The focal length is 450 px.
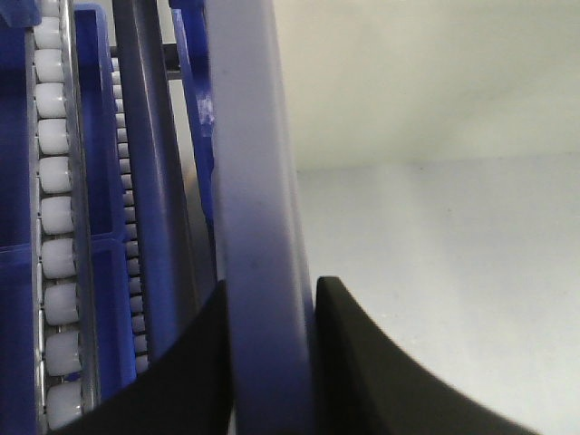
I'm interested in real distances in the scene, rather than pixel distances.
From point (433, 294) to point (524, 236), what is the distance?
8.8cm

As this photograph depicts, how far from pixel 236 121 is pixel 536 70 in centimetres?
22.3

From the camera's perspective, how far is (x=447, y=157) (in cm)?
35.4

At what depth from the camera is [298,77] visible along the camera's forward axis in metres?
0.243

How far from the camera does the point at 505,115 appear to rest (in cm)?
29.7

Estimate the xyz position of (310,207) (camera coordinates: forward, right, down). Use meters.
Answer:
(0.326, 0.023, 0.007)

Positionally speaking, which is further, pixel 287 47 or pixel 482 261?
pixel 482 261

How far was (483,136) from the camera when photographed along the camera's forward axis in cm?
32.8

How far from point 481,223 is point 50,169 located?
13.64 inches

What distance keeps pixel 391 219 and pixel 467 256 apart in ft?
0.202

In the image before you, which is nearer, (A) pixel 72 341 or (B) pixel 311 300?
(B) pixel 311 300

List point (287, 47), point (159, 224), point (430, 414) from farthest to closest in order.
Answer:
1. point (159, 224)
2. point (287, 47)
3. point (430, 414)

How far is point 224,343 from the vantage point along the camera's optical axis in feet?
0.295

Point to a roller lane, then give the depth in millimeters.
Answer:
(54, 173), 374 millimeters

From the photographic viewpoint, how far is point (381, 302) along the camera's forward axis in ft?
1.022

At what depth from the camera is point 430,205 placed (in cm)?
33.9

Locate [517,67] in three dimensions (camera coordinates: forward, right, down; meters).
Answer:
(0.250, 0.131, -0.072)

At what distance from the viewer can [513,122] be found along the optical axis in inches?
12.20
